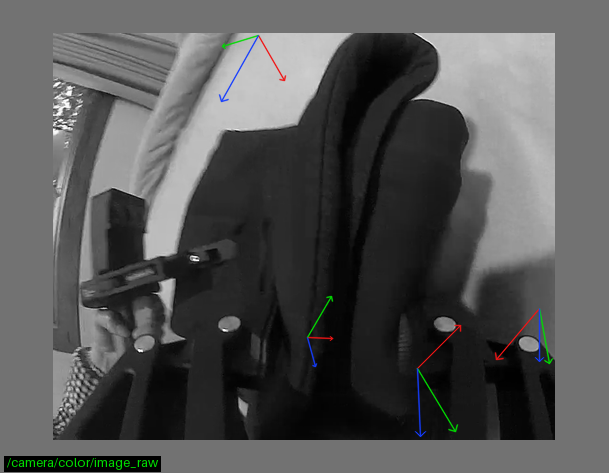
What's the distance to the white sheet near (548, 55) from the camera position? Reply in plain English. The range from the camera to the white sheet near (548, 55) is 9.7 centimetres.
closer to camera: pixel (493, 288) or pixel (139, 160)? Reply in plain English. Between pixel (493, 288) and pixel (139, 160), the one closer to the camera is pixel (493, 288).
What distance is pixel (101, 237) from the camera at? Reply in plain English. Pixel (101, 237) is at a depth of 24.4 centimetres.
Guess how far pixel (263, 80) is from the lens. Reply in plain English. From the lens, pixel (263, 80) is about 41.9 centimetres away.
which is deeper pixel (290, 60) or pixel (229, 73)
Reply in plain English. From the camera's viewpoint, the farther of pixel (290, 60) and pixel (229, 73) is pixel (229, 73).
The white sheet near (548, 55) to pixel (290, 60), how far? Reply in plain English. Going straight from the white sheet near (548, 55) to pixel (290, 60) covers 34.7 centimetres.
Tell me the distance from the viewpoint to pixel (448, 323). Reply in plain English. From the viewpoint of this photo, pixel (448, 323) is 7.5 centimetres away.
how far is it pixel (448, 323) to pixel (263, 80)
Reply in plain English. Pixel (263, 80) lies at a distance from pixel (448, 323) of about 45.4 centimetres.
